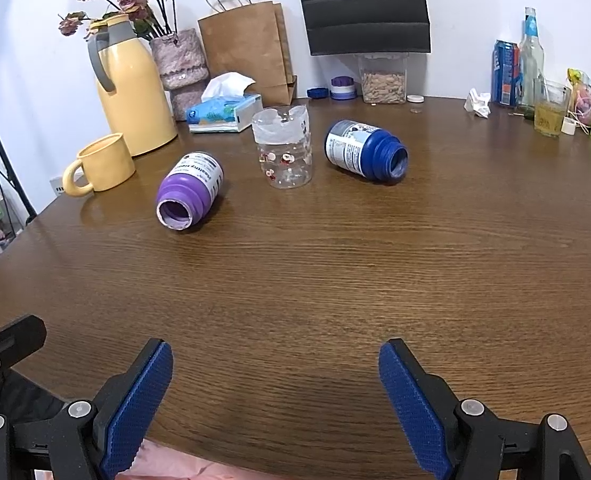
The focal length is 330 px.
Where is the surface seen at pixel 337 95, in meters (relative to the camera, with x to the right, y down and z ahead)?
(0.103, -0.345, 0.724)

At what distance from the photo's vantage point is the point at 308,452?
163mm

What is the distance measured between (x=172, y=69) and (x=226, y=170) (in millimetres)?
410

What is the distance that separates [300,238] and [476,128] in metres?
0.435

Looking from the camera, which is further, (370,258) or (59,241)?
(59,241)

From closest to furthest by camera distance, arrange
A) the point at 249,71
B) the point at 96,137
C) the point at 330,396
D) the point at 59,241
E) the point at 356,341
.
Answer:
the point at 330,396 → the point at 356,341 → the point at 59,241 → the point at 249,71 → the point at 96,137

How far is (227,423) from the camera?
0.599ft

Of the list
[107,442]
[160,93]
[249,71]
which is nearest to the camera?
[107,442]

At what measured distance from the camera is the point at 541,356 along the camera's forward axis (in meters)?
0.180

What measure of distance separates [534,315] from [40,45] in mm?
1475

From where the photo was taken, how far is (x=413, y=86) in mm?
707

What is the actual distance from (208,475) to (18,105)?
5.086 feet

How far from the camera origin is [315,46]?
60.3 centimetres

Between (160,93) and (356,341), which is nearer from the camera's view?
(356,341)

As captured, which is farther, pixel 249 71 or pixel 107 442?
pixel 249 71

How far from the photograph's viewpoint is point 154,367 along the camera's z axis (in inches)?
3.57

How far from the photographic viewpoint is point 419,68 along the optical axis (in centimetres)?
67.7

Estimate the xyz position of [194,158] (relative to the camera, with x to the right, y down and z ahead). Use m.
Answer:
(-0.120, -0.098, 0.370)

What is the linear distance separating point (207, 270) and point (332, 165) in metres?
0.233

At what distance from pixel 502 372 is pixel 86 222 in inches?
21.15

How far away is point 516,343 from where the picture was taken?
0.194m

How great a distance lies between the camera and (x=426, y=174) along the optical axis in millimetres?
396

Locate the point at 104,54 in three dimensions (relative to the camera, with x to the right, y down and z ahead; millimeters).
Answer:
(-364, -370, 484)
